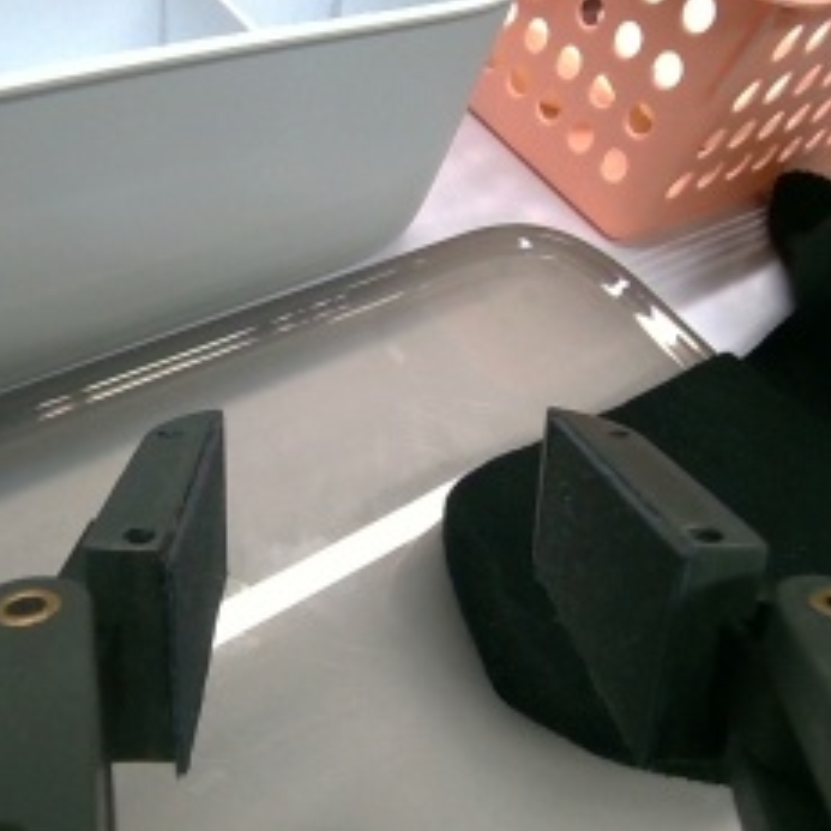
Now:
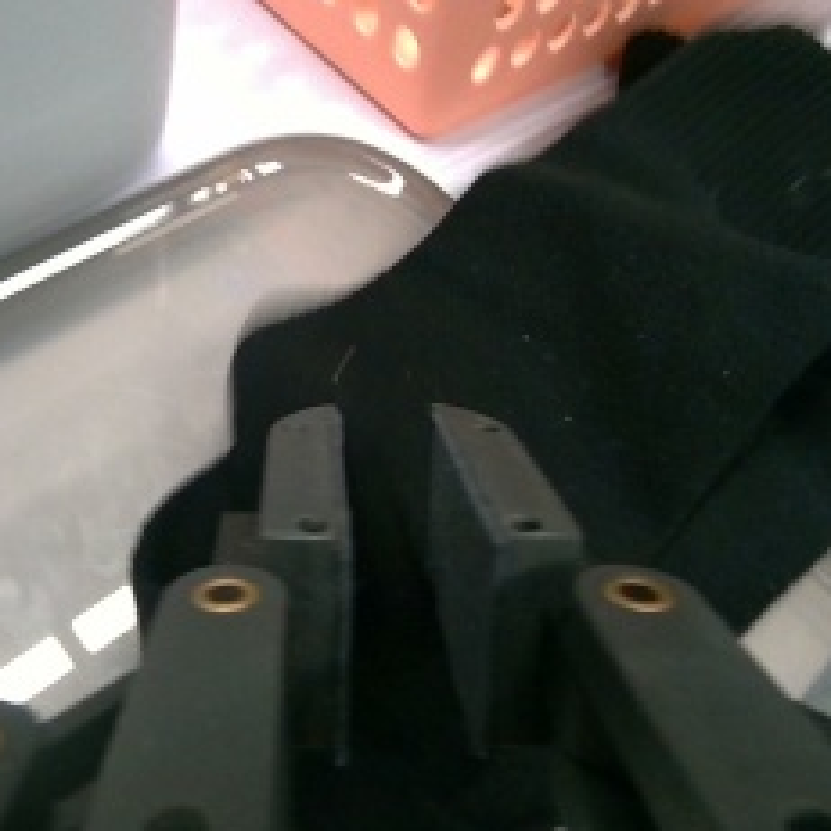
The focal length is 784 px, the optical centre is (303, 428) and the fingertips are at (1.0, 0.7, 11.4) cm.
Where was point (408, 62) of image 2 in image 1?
[613, 177]
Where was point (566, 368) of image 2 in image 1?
[723, 409]
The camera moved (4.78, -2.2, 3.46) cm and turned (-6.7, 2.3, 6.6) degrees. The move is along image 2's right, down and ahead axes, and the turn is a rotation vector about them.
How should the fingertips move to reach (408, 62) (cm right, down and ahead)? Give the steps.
In image 1: (613, 177)
Lens distortion: small
With the camera's turn undone = (613, 177) rotated by (6.7, -2.3, -6.6) degrees = (554, 42)
Shift in x = 554 - 408 = 146 px
Pixels from centre = 554 - 303 = 251 px
Depth = (focal length * move right - pixels from centre * move ahead) / shift = (784 * 4.78 - 251 * 3.46) / 146 = (3747.52 - 868.46) / 146 = 2879.06 / 146 = 19.7 cm
Right of the camera = (x - centre x) * depth / focal length = (408 - 303) * 19.7 / 784 = 2.6 cm
Down from the camera = (y - centre y) * depth / focal length = (62 - 428) * 19.7 / 784 = -9.2 cm
From the fingertips = (right, down, depth) - fingertips = (2.6, -9.2, 19.7) - (1.0, 0.7, 11.4) = (1.6, -9.9, 8.3) cm
Between the fingers? no
